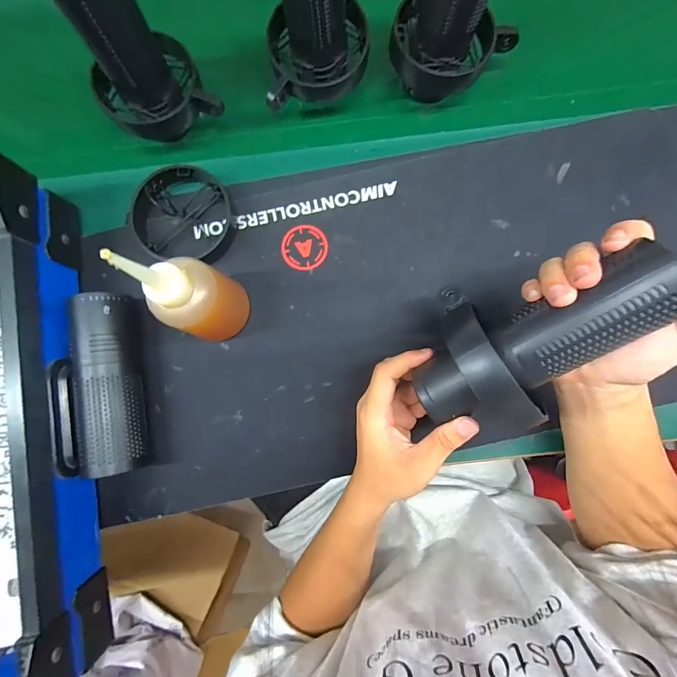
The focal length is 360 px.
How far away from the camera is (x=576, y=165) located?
0.370 m

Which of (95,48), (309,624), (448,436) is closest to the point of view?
(448,436)

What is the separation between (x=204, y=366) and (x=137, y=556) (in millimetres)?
605

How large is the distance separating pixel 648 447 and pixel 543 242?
207mm

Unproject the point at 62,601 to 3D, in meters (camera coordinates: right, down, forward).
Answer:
(-0.226, 0.215, 0.292)

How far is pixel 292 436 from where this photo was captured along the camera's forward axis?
0.357 meters

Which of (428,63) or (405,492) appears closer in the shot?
(405,492)

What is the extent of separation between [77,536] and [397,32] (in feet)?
1.798

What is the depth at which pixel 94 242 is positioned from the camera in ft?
1.292

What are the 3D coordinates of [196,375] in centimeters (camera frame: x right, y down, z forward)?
(-14.6, 3.8, 36.6)

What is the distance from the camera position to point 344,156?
379mm

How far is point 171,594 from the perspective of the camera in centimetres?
71.6

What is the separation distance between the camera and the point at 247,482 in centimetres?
36.8

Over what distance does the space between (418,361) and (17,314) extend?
1.086 feet

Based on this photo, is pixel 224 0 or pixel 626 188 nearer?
pixel 626 188

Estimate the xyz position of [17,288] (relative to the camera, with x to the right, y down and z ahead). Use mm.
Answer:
(-267, -42, 296)

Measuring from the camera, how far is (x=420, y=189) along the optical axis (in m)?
0.373

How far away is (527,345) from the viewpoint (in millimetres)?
232

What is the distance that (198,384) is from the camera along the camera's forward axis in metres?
0.365

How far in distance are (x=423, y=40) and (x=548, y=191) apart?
19.2 cm

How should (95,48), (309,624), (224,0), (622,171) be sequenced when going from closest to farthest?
(95,48)
(309,624)
(622,171)
(224,0)

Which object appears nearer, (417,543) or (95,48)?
(95,48)

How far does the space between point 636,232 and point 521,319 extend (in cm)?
8.3
